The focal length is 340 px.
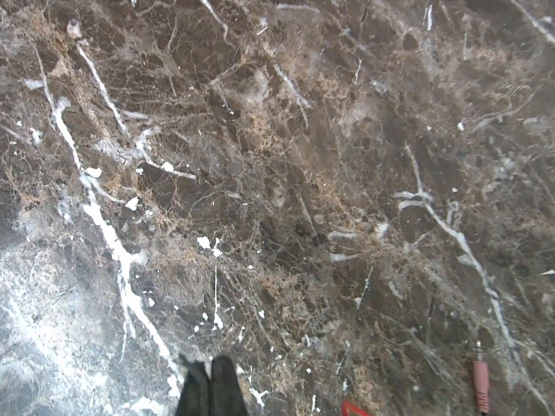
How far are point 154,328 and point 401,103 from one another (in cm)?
27.8

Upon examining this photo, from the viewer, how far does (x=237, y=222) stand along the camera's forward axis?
0.270 m

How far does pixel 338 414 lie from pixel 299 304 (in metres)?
0.078

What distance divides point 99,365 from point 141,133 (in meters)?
0.167

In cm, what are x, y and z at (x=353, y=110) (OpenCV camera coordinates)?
(6.4, -8.2, 31.3)

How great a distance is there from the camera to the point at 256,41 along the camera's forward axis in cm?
29.6

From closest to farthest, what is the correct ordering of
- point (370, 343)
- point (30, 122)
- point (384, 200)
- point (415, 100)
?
point (30, 122)
point (370, 343)
point (384, 200)
point (415, 100)

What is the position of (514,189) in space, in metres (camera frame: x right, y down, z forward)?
(0.204, -0.018, 0.346)

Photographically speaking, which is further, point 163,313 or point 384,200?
point 384,200

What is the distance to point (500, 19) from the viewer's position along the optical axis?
37.1 cm

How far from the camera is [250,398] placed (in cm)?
25.7

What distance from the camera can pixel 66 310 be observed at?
22.6 centimetres

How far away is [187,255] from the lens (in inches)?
10.07

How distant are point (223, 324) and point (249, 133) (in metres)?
0.145

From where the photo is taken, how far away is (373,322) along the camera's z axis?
29.1 cm

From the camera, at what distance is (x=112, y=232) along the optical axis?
0.241 m

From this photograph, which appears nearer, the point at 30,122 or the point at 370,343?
the point at 30,122

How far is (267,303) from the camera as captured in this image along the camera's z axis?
26.9cm

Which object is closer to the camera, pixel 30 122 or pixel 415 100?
pixel 30 122

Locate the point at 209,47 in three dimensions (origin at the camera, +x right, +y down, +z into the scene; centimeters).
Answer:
(-6.0, -13.2, 28.2)

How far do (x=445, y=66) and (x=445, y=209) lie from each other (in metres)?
0.128

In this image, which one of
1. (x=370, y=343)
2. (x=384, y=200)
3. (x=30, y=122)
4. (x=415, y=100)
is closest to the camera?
(x=30, y=122)

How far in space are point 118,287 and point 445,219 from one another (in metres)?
0.275
